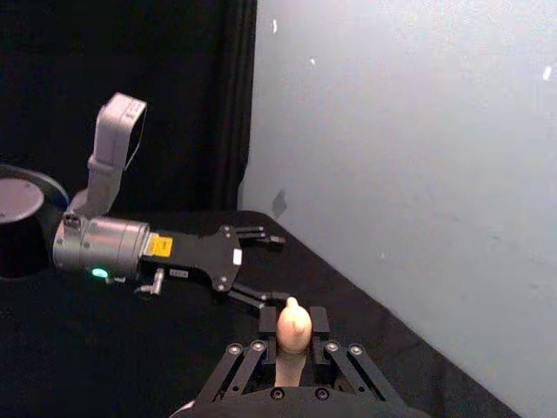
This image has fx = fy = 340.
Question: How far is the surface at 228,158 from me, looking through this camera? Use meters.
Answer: 0.952

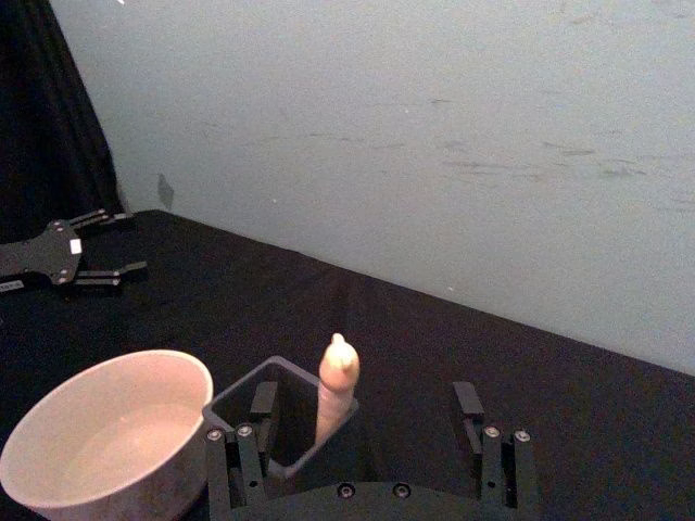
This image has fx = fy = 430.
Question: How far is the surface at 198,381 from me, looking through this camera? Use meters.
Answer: 0.323

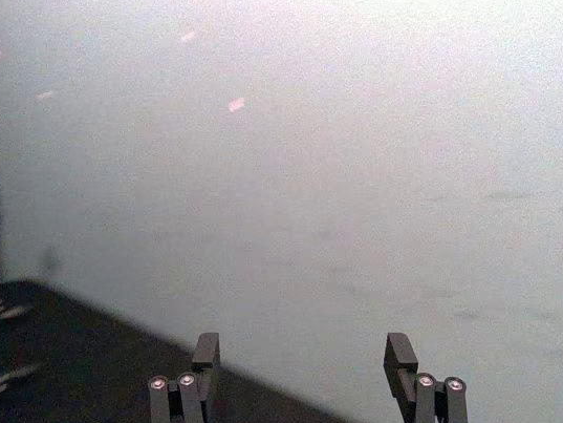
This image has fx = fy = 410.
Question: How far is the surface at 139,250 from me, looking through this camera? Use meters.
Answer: 0.656

